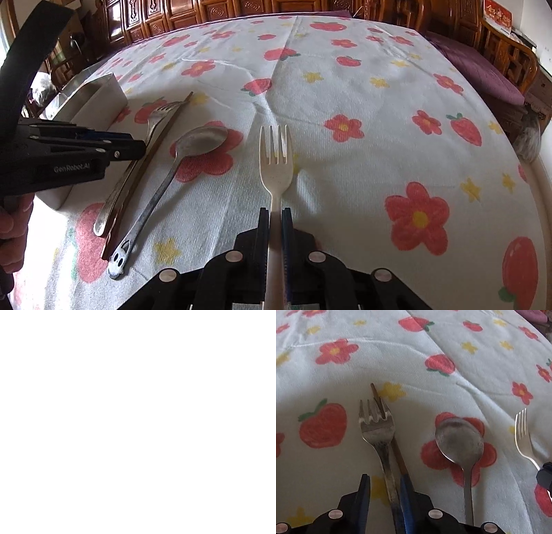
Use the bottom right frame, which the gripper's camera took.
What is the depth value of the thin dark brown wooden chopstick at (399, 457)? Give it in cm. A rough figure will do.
Roughly 14 cm.
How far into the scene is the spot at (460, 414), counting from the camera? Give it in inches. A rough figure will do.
7 in, roughly.
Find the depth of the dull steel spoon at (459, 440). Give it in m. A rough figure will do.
0.15 m, roughly.
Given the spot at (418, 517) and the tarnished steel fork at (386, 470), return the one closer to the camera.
The spot at (418, 517).
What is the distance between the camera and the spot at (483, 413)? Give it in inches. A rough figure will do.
It's roughly 7 in from the lens.
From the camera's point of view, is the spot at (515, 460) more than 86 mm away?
yes
